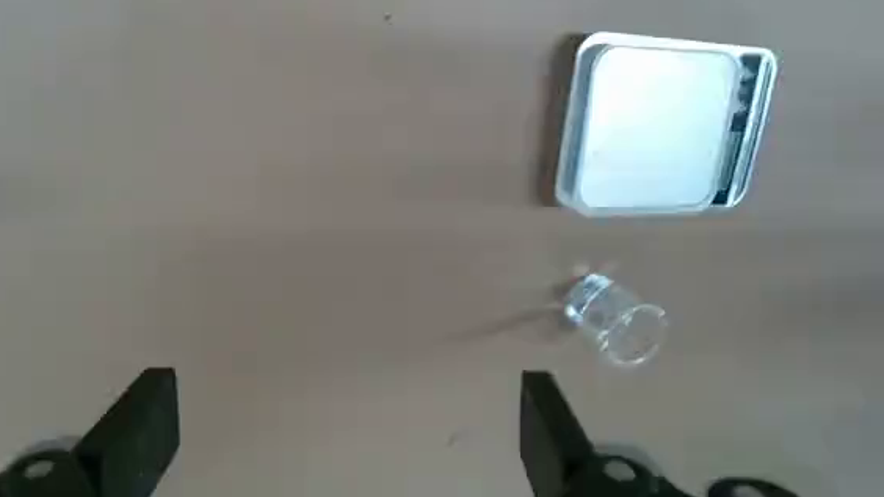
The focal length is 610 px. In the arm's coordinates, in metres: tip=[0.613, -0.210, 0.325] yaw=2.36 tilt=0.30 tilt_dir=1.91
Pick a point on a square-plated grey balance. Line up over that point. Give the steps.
Square-plated grey balance: at (657, 124)
Going straight down, the gripper lands at: (263, 146)
Offset right in the image ≈ 0.319 m
Offset up in the image ≈ 0.008 m
Image right, in the arm's axes = (cos(yaw), sin(yaw)) = (cos(2.36), sin(2.36)) = (-0.710, 0.704)
Image up, in the arm's axes = (-sin(yaw), cos(yaw)) = (-0.704, -0.710)
Move = offset right × image right + offset up × image up = 0.319 × (-0.710, 0.704) + 0.008 × (-0.704, -0.710) = (-0.232, 0.219) m
Target = tip + move = (0.613, -0.210) + (-0.232, 0.219) = (0.381, 0.009) m
Length of the move = √((-0.232)² + 0.219²) = 0.319 m
Lined up before the move (within 0.02 m)? 0.319 ≥ 0.02, so no
